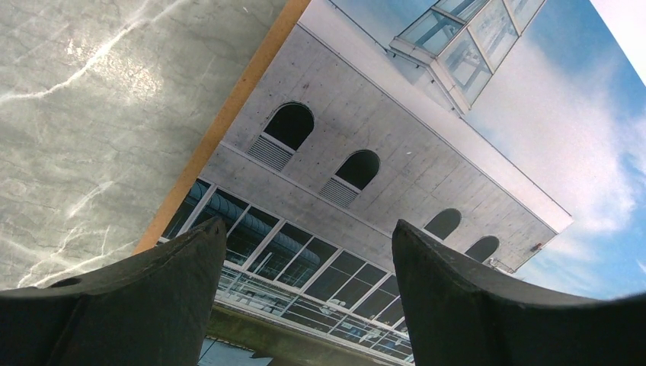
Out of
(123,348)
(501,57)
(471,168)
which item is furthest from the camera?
(471,168)

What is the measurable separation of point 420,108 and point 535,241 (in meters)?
0.126

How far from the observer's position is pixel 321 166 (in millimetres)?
148

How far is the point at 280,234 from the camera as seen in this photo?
164 mm

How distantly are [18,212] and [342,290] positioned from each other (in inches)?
6.17

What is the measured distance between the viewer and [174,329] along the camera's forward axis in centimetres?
9.6

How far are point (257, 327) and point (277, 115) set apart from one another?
0.129m

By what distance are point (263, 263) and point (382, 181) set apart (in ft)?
0.244

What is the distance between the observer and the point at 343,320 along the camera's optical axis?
205 millimetres

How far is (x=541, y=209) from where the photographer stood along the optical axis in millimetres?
187

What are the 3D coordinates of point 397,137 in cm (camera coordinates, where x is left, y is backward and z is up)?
(-3.4, -14.8, 2.1)

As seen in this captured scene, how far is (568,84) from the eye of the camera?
0.148m

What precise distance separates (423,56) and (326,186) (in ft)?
0.226

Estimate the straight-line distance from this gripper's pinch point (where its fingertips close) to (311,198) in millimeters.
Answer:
13

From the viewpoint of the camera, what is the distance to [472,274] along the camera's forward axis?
0.277ft

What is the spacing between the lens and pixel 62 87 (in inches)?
4.52

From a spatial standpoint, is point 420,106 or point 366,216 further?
point 366,216

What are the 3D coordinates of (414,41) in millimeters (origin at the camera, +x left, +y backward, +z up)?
(-36, -128, 56)

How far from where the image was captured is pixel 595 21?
13.6 cm

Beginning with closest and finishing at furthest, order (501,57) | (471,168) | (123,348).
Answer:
(123,348) → (501,57) → (471,168)

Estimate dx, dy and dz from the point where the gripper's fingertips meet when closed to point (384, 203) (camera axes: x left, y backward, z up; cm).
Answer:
(-3.7, -1.6, 0.8)

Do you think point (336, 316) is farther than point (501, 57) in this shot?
Yes

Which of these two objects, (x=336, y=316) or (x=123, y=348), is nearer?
(x=123, y=348)

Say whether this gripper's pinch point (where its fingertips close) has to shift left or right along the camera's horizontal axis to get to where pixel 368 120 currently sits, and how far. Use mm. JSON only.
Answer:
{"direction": "right", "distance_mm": 26}

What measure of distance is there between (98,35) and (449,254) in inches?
5.31

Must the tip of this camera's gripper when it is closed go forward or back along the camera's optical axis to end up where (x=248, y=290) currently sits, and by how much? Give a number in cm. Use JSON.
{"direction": "forward", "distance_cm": 2.9}

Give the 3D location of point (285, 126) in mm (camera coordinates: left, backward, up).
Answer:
(15, -136, 24)
